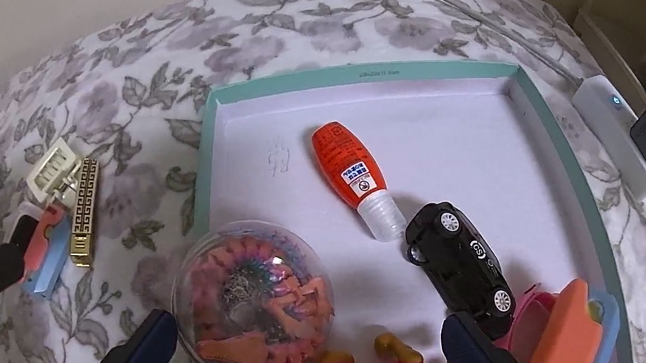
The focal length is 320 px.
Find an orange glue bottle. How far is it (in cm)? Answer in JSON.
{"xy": [348, 165], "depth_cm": 17.0}
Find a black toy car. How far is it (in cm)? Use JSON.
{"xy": [455, 256], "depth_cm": 13.4}
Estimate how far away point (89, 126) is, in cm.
24.5
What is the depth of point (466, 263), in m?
0.13
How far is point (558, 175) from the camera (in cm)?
16.7
